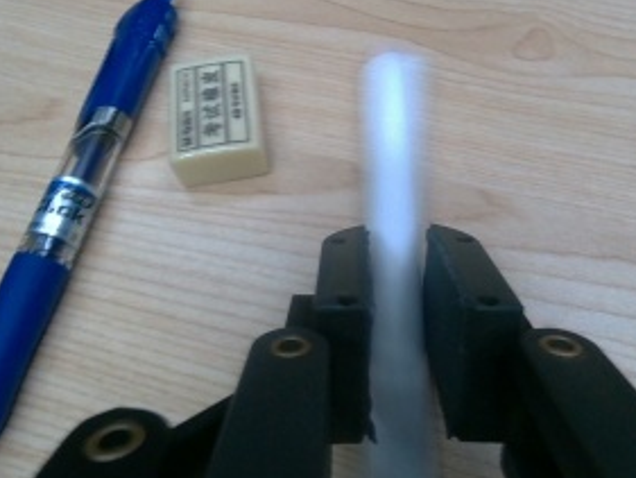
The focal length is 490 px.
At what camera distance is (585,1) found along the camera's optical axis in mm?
152

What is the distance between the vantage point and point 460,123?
13.4 cm

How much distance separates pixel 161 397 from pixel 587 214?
0.357ft

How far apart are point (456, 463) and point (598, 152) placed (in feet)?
0.298

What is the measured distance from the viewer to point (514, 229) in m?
0.118

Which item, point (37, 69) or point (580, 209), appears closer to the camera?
point (580, 209)

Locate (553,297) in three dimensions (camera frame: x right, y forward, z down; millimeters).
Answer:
(54, 110, 14)

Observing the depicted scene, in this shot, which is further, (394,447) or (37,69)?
(37,69)

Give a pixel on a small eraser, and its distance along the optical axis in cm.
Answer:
[220, 118], 12.5 cm

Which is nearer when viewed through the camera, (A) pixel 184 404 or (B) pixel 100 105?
(A) pixel 184 404

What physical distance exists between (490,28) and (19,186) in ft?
0.467

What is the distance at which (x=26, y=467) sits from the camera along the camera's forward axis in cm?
10.2

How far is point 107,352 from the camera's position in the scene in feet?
0.368

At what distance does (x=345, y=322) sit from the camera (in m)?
0.074

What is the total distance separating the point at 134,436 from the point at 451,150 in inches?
4.01

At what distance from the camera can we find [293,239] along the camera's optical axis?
0.122 metres

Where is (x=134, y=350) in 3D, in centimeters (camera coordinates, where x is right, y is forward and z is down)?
(-4.1, 11.2, 2.5)

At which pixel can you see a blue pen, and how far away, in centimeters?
(57, 232), 11.7 centimeters

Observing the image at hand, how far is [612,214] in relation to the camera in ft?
0.387
